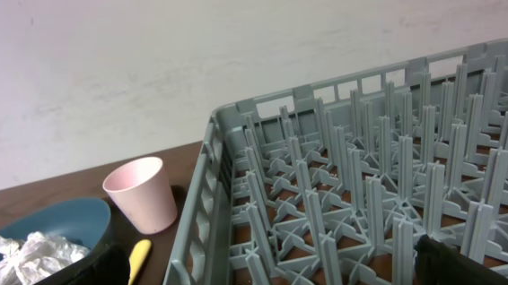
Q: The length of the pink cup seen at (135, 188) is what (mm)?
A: ~102 mm
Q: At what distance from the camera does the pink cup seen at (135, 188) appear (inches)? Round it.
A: ~13 in
